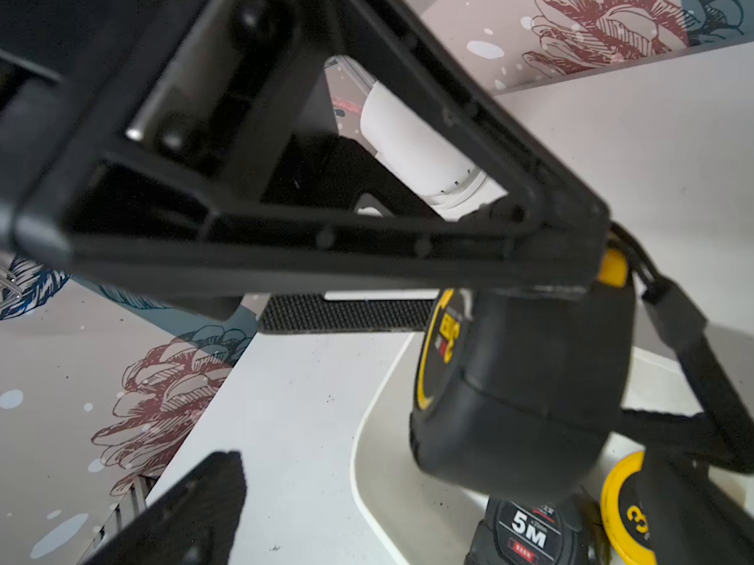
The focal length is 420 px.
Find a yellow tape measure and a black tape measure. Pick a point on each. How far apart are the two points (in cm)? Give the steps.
Yellow tape measure: pixel (627, 528), depth ≈ 22.5 cm
Black tape measure: pixel (544, 546), depth ≈ 23.1 cm
Difference in the image plane ≈ 4.5 cm
Depth difference = 23.1 - 22.5 = 0.6 cm
Distance = √(difference in the image plane² + depth difference²) = √(4.5² + 0.6²) = 4.5 cm
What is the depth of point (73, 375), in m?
0.60
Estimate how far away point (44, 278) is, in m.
0.58
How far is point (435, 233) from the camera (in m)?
0.07
